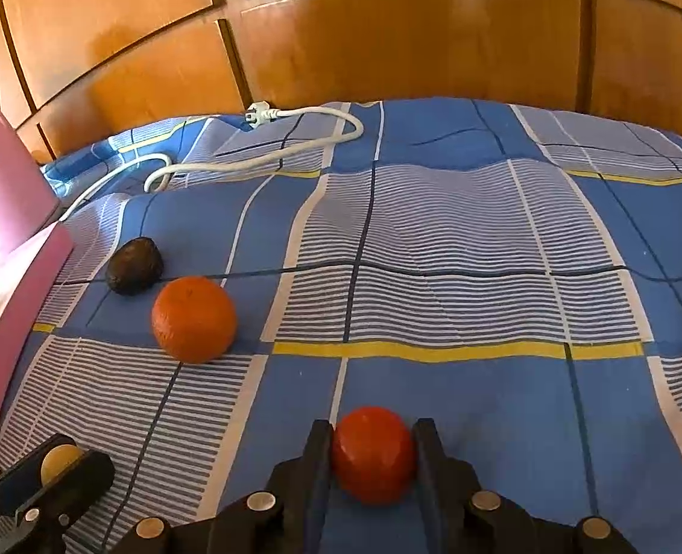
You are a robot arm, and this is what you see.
Query: Which of the two, the tomato at x=375, y=454 or the blue checked cloth at x=502, y=273, is further from the camera?
Result: The blue checked cloth
Query: Which of the two, point x=302, y=348 or point x=632, y=434, is further from the camera?
Result: Point x=302, y=348
Query: Which of the two, point x=208, y=226 or point x=533, y=93, is further from the camera?
Result: Point x=533, y=93
